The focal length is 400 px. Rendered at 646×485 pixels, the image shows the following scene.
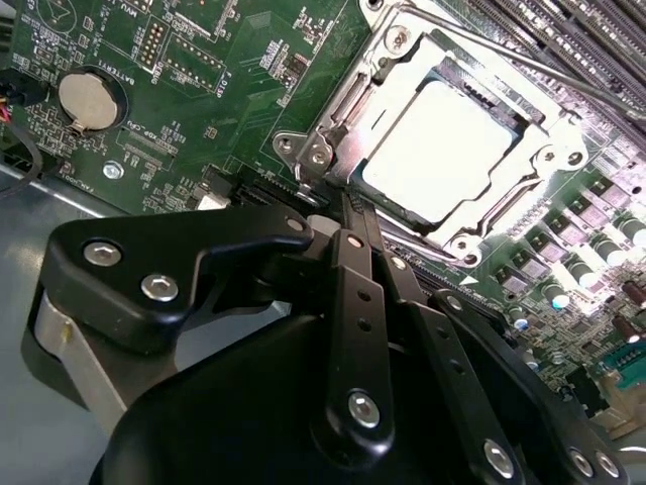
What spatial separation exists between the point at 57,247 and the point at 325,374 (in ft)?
0.17

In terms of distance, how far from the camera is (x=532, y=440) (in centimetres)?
8.6

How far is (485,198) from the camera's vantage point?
154 millimetres

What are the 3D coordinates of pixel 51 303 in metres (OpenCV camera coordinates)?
(-0.049, 0.012, 0.072)

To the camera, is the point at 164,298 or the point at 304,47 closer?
the point at 164,298

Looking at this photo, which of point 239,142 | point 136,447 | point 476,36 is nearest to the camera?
point 136,447

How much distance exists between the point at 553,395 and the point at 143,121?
0.16m

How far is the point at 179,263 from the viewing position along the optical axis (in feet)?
0.27

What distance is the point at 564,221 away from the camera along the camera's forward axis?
16.1 cm

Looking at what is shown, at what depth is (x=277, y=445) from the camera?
6.2 centimetres

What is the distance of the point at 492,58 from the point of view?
0.13 metres

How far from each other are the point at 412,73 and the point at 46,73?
0.417ft

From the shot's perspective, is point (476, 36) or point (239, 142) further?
point (239, 142)

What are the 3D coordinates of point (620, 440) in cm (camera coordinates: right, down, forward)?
(14.7, 9.9, 19.5)

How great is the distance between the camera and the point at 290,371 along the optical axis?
0.08 m

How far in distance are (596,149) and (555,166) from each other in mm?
17

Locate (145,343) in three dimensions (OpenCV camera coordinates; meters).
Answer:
(-0.031, 0.018, 0.070)

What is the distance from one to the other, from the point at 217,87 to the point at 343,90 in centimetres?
4.5

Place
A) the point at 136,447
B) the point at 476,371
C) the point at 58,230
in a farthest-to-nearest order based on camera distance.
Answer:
the point at 476,371 > the point at 58,230 > the point at 136,447

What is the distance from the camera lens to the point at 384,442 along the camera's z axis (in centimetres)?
6.2

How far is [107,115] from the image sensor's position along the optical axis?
14.1 cm

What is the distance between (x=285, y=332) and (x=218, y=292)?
26mm

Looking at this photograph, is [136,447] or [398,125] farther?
[398,125]
